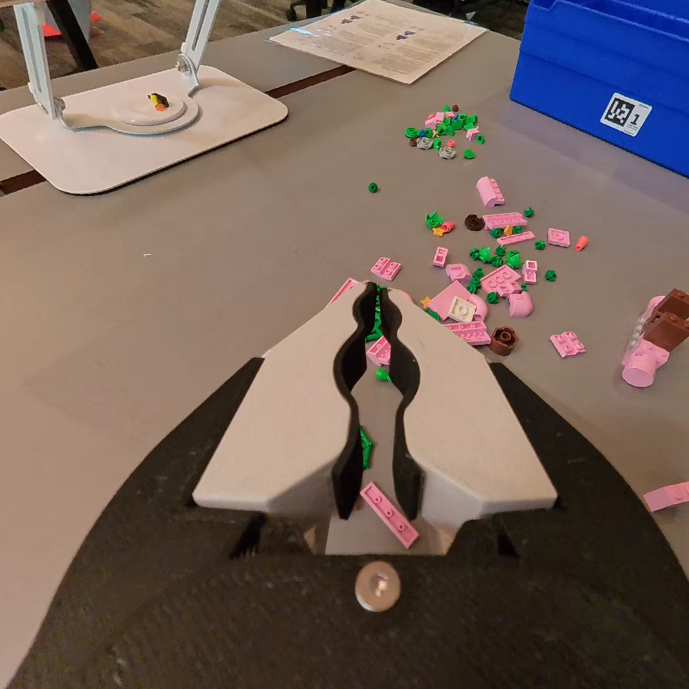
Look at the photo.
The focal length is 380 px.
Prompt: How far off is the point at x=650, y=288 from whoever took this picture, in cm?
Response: Around 26.2 centimetres

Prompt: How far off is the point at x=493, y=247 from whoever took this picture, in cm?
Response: Around 28.6 centimetres

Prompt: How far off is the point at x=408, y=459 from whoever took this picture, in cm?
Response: Around 7.5 centimetres

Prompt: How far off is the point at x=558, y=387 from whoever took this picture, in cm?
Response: Around 21.7 centimetres

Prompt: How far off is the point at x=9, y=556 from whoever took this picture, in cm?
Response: Around 17.9 centimetres

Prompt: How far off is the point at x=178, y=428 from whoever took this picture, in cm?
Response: Around 8.3 centimetres

